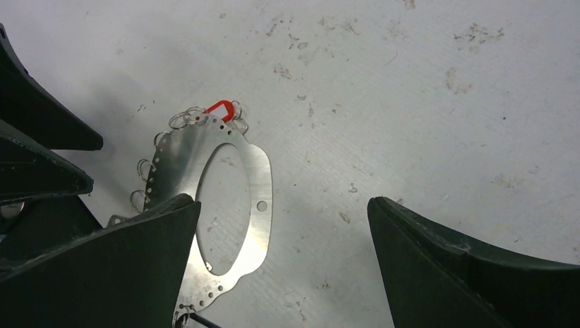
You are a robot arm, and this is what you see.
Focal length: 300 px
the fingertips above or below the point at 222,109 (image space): below
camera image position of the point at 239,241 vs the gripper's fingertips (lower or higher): lower
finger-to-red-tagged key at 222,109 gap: 16.4 centimetres
